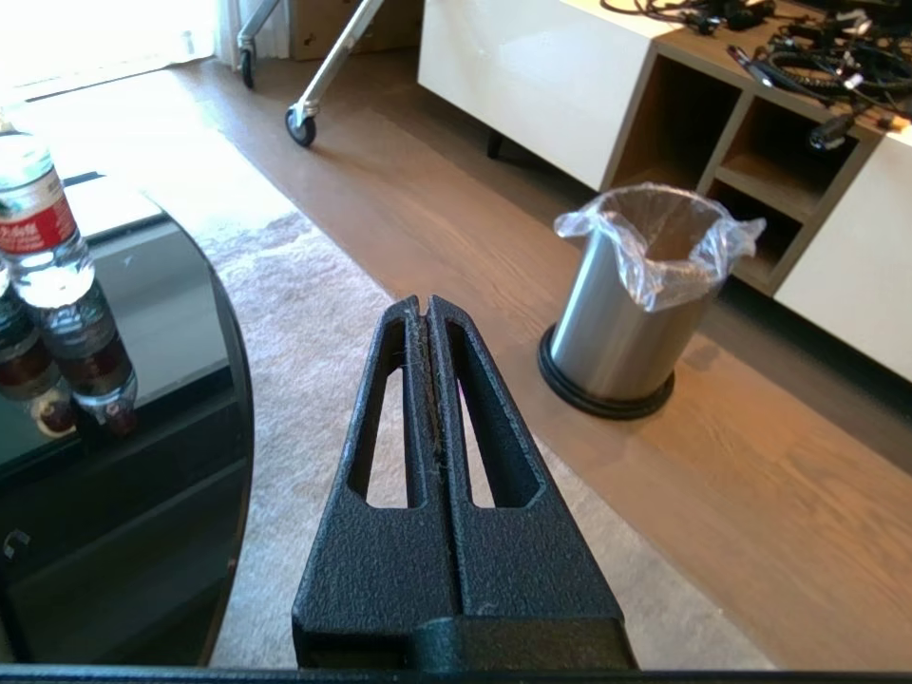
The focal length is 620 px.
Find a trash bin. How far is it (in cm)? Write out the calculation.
Pixel: (667, 245)
Edge pixels: (588, 412), (674, 188)
Span in the image = √((674 - 588)² + (412 - 188)²) = 240 px
Physical span ≈ 37.0 cm
Distance from the camera = focal length · physical span / span in the image = 620 · 37.0 / 240 = 95.6 cm
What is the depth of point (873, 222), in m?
0.884
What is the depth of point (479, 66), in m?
1.419
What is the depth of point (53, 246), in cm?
46.5
